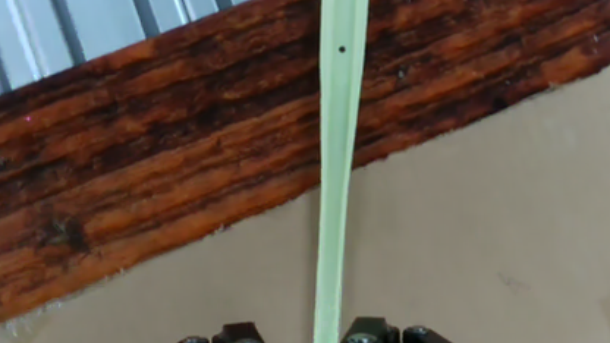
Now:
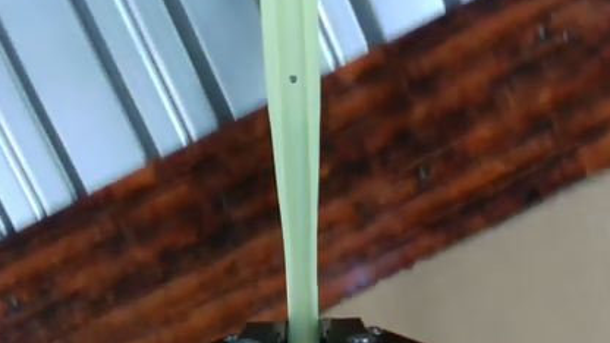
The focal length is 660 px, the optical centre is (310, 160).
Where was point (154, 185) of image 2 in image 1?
[151, 58]
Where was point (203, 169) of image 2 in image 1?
[198, 48]
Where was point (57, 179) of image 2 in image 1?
[61, 45]
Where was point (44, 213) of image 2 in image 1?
[42, 75]
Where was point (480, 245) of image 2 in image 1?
[449, 145]
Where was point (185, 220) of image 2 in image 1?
[177, 95]
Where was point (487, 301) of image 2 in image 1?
[453, 199]
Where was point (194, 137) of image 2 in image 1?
[193, 17]
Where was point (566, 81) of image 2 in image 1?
[534, 0]
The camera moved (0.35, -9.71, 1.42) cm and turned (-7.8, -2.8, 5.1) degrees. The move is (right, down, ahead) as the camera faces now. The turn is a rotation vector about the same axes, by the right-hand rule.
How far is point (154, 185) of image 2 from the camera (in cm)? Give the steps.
In image 1: (151, 58)
Lens distortion: small
With the camera's turn undone = (151, 58) rotated by (7.8, 2.8, -5.1) degrees = (168, -21)
Disparity in y = -21 - 185 = -206 px
Pixels from centre = -21 - 160 = -181 px
Depth = (focal length * move down - pixels from centre * move ahead) / disparity = (660 * (-9.71) - (-181) * 1.42) / (-206) = (-6408.6 - (-257.02)) / (-206) = -6151.58 / (-206) = 29.9 cm
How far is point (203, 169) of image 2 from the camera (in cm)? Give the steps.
In image 1: (198, 48)
Lens distortion: small
With the camera's turn undone = (198, 48) rotated by (7.8, 2.8, -5.1) degrees = (214, -36)
Disparity in y = -36 - 169 = -205 px
Pixels from centre = -36 - 160 = -196 px
Depth = (focal length * move down - pixels from centre * move ahead) / disparity = (660 * (-9.71) - (-196) * 1.42) / (-205) = (-6408.6 - (-278.32)) / (-205) = -6130.28 / (-205) = 29.9 cm
